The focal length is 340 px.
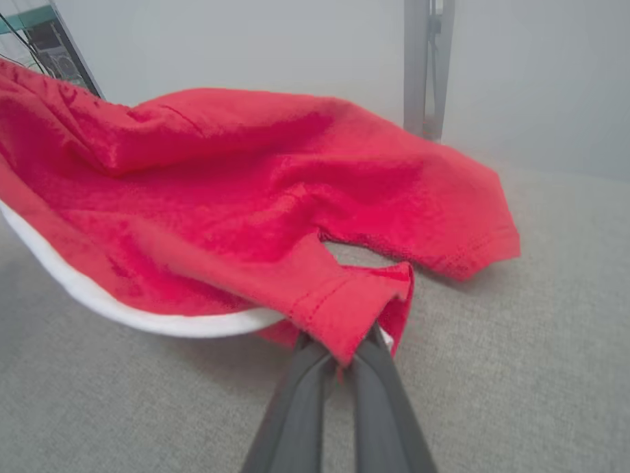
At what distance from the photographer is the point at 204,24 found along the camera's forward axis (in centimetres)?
73.6

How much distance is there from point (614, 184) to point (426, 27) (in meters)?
0.39

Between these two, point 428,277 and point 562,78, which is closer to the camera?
point 428,277

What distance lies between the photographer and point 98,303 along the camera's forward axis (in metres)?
0.12

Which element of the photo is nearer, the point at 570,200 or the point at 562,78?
the point at 570,200

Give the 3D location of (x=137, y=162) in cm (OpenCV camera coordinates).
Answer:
(-10.7, -4.4, 21.3)

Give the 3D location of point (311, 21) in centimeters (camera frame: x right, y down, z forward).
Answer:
(-0.5, -37.0, 61.4)

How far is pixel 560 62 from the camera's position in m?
0.46

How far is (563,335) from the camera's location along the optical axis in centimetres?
16.6

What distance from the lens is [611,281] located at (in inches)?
7.37

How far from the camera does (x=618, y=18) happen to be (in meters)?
0.40

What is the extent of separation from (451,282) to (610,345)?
8.6 cm

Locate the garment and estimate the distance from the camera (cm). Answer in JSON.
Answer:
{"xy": [239, 198], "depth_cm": 23.9}

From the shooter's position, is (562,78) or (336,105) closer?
(336,105)

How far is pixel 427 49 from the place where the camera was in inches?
21.54

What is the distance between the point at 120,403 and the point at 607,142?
2.165 feet

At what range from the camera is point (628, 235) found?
8.49 inches

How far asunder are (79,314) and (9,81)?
0.481 feet
